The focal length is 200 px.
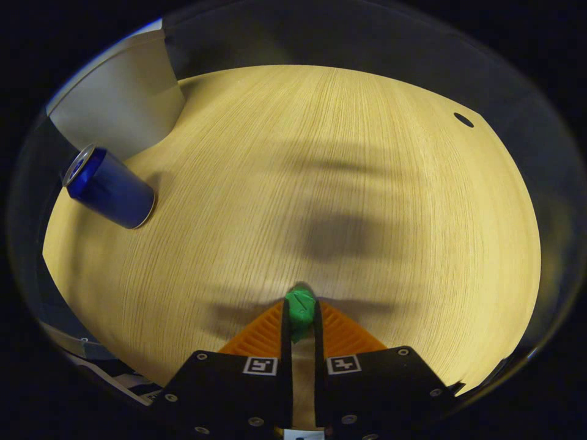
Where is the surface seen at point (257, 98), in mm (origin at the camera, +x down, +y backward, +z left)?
(-247, -281, 63)

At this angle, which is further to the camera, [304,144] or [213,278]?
[304,144]

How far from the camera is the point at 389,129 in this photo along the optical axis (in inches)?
8.74

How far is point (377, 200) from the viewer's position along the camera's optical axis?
0.173m

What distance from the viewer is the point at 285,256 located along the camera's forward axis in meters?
0.158

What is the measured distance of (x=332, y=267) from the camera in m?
0.151

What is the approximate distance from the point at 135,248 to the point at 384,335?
27.7cm

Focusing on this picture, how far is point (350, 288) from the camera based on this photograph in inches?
5.63

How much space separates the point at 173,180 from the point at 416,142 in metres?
0.325

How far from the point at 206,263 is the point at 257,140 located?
0.169m

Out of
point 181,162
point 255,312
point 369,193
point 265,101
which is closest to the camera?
point 255,312

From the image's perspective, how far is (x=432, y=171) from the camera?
0.610ft

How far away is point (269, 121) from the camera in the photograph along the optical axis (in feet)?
0.786

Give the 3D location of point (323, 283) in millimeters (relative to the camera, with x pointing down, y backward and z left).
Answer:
(57, -146, -23)

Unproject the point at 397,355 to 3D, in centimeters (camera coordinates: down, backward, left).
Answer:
(7.0, -5.9, -4.8)

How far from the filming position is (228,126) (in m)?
0.243

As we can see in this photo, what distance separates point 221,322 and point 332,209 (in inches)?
5.90

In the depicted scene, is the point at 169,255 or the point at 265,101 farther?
the point at 265,101

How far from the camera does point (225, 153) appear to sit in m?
0.215

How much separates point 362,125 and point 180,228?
0.869ft

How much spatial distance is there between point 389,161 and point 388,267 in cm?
13.3

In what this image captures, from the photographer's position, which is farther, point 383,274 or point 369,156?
point 369,156

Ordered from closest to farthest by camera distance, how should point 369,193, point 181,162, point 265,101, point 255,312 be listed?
point 255,312
point 369,193
point 181,162
point 265,101
